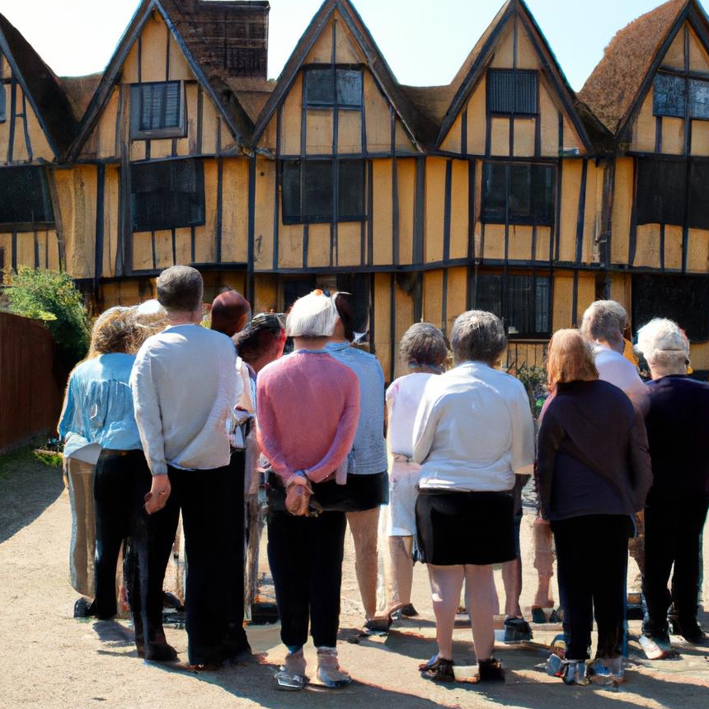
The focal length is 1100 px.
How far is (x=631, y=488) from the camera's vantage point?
17.9 feet

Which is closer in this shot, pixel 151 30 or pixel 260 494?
pixel 260 494

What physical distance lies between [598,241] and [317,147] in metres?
6.30

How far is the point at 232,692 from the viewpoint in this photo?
5.06 metres

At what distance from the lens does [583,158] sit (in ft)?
77.3

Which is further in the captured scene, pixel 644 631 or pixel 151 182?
pixel 151 182

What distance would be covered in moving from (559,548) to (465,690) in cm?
86

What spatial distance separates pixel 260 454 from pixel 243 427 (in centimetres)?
23

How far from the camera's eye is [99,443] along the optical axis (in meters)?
6.46

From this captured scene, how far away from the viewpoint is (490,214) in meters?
23.5

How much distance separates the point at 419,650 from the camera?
19.7 ft

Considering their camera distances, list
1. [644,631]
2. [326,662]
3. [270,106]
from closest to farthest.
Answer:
[326,662] < [644,631] < [270,106]

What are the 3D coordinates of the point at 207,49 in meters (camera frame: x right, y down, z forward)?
(-3.45, -7.16, 25.88)

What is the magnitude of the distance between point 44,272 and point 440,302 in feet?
26.8

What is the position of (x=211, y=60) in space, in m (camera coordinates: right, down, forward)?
(-3.30, -6.78, 25.47)

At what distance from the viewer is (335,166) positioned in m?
23.3

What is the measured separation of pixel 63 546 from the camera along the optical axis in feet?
30.1

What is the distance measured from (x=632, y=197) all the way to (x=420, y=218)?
4751 mm

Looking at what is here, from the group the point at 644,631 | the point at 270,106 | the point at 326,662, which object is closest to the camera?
the point at 326,662

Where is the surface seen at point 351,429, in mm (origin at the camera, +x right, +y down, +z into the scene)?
(-14, 366, 5349)

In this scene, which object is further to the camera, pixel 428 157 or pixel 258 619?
pixel 428 157

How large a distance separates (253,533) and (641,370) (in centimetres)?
378

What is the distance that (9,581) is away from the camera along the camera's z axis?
7604 millimetres
